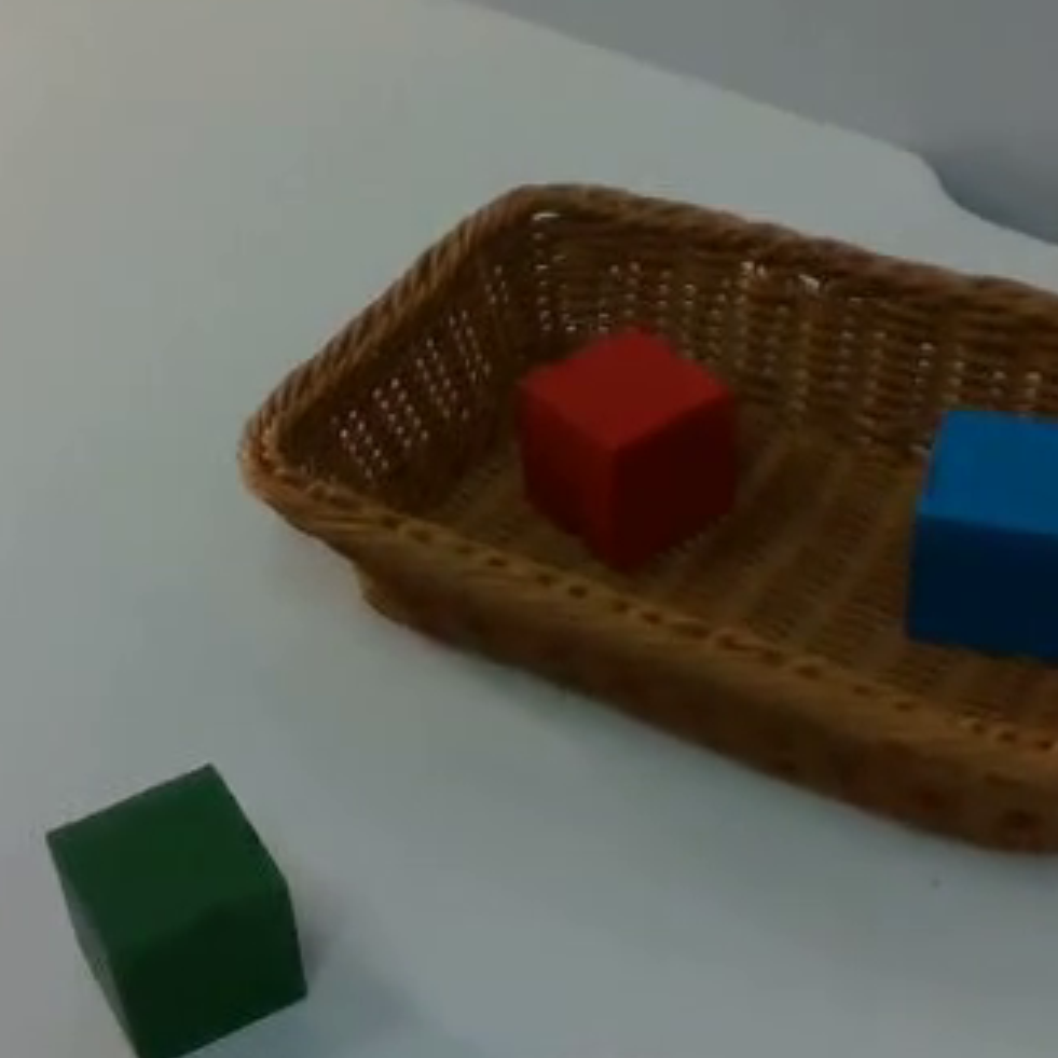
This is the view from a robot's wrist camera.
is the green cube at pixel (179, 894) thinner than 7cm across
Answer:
yes
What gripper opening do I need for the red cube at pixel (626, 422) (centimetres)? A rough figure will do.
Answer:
7cm
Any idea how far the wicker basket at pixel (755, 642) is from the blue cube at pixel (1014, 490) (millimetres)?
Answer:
98mm
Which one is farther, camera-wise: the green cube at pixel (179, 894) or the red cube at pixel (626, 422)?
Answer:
the red cube
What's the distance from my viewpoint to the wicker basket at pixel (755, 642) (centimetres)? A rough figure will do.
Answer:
53cm
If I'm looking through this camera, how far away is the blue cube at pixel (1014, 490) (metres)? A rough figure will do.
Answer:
0.56m
